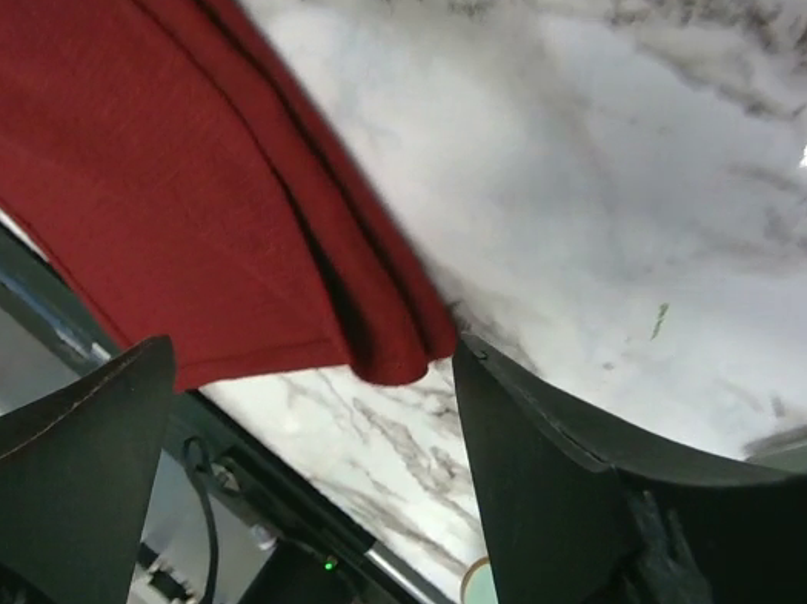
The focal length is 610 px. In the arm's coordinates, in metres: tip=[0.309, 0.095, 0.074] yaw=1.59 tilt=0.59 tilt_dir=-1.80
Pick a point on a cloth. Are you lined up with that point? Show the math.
Cloth: pixel (57, 36)
Going straight down, the gripper lands at: (422, 220)
Offset right in the image ≈ -0.152 m
Offset up in the image ≈ 0.029 m
Image right, in the arm's axes = (cos(yaw), sin(yaw)) = (cos(1.59), sin(1.59)) = (-0.019, 1.000)
Image up, in the arm's axes = (-sin(yaw), cos(yaw)) = (-1.000, -0.019)
Move = offset right × image right + offset up × image up = -0.152 × (-0.019, 1.000) + 0.029 × (-1.000, -0.019) = (-0.026, -0.153) m
New position = tip + move = (0.309, 0.095) + (-0.026, -0.153) = (0.283, -0.058) m
Length of the move = √((-0.026)² + (-0.153)²) = 0.155 m
Lined up (within 0.02 m)? 0.155 ≥ 0.02, so no
